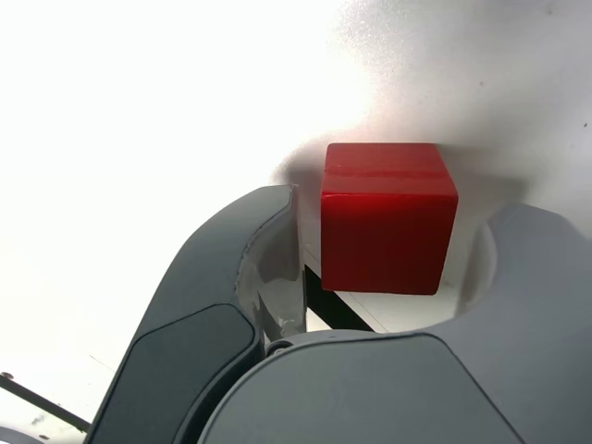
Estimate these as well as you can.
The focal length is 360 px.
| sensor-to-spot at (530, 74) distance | 12 centimeters |
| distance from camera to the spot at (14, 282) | 22 centimeters |
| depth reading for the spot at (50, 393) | 29 centimeters |
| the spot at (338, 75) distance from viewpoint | 13 centimeters |
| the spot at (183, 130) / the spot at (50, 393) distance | 27 centimeters |
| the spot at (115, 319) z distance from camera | 22 centimeters |
